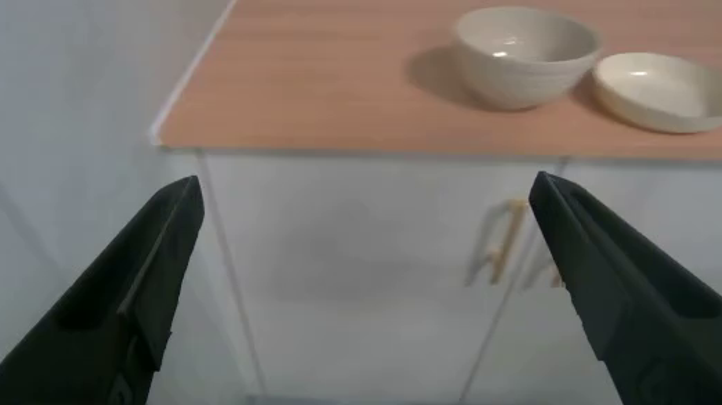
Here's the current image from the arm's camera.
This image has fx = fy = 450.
Operator: how far is it the point at (325, 44) to the point at (693, 39)
(1) 27.1 cm
(2) 87.7 cm
(3) 48.7 cm
Robot: 3
Operator: Please identify which of the point at (443, 246) and the point at (603, 126) is nearest the camera.
(1) the point at (603, 126)
(2) the point at (443, 246)
Robot: 1
Operator: Depth check: is the point at (693, 39) in front of the point at (62, 347) from the camera's point of view?
(1) Yes
(2) No
Robot: 2
Operator: Distance, the point at (603, 126) to the point at (443, 246)?
(1) 20.3 cm
(2) 50.0 cm
(3) 12.9 cm
(4) 31.8 cm
Robot: 1
Operator: Work out how far the point at (385, 102) is from the point at (209, 357).
(1) 92.1 cm
(2) 42.8 cm
Robot: 2
Operator: For this image, determine the depth of the point at (325, 44).
(1) 31.7 cm
(2) 55.4 cm
Robot: 2
Operator: hey which is further back, the point at (209, 357) or the point at (385, 102)
(1) the point at (385, 102)
(2) the point at (209, 357)
Robot: 2
